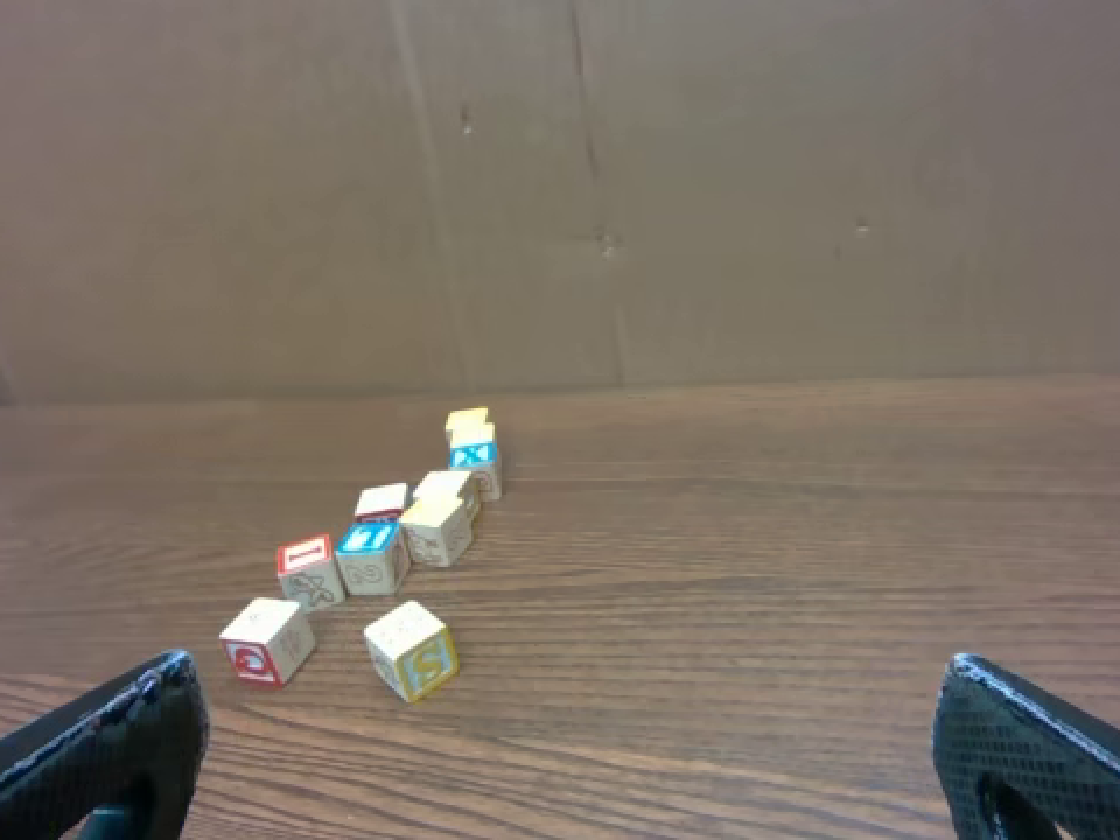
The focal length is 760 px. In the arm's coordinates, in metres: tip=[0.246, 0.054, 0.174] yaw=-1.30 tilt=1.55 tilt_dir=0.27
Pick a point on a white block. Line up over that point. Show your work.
White block: pixel (372, 556)
Spot straight below the gripper: below the image
Gap right in the image ≈ -0.134 m
Gap up in the image ≈ 0.276 m
Image right, in the arm's axes = (cos(yaw), sin(yaw)) = (cos(-1.30), sin(-1.30)) = (0.267, -0.964)
Image up, in the arm's axes = (-sin(yaw), cos(yaw)) = (0.964, 0.267)
Move = gap right × image right + gap up × image up = -0.134 × (0.267, -0.964) + 0.276 × (0.964, 0.267) = (0.230, 0.203) m
Goal = tip + move = (0.246, 0.054) + (0.230, 0.203) = (0.476, 0.257) m
Length of the move = √(0.230² + 0.203²) = 0.307 m
Lined up before the move (within 0.02 m)? 0.307 ≥ 0.02, so no
